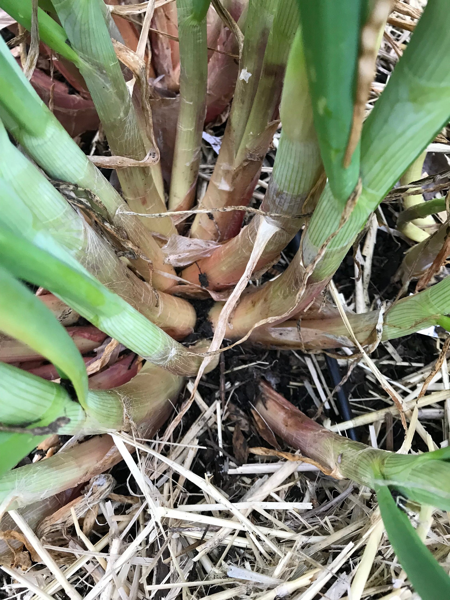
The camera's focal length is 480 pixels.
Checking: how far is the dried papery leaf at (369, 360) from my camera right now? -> 255 mm.
